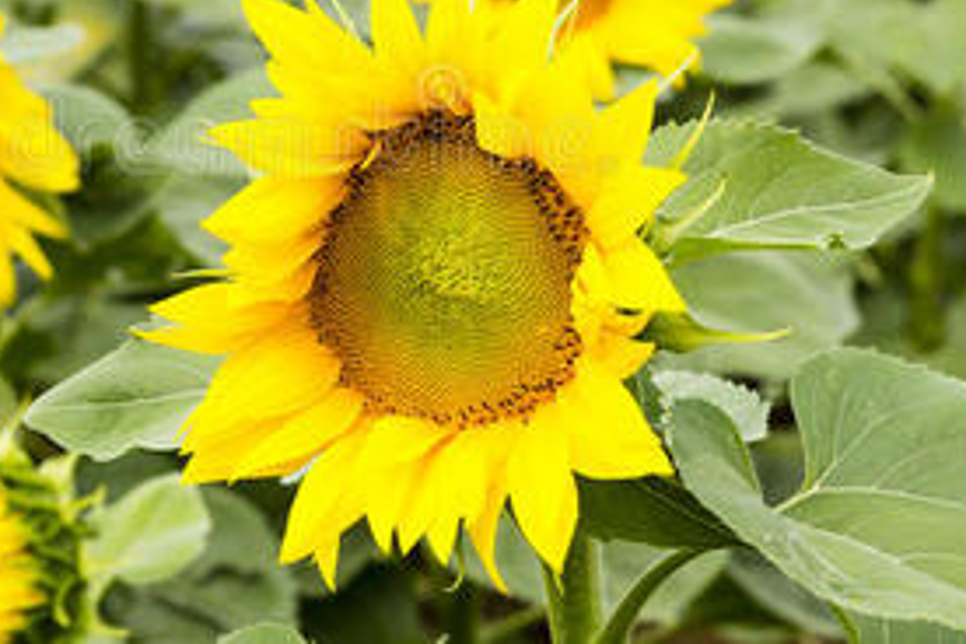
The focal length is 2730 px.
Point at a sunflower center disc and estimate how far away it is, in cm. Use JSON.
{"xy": [449, 278], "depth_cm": 81.9}
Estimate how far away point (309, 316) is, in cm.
84.1
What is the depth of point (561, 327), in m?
0.81
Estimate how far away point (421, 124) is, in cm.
82.5
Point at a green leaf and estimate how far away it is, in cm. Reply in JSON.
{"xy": [775, 194], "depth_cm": 86.9}
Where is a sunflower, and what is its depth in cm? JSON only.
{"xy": [428, 274], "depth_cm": 82.2}
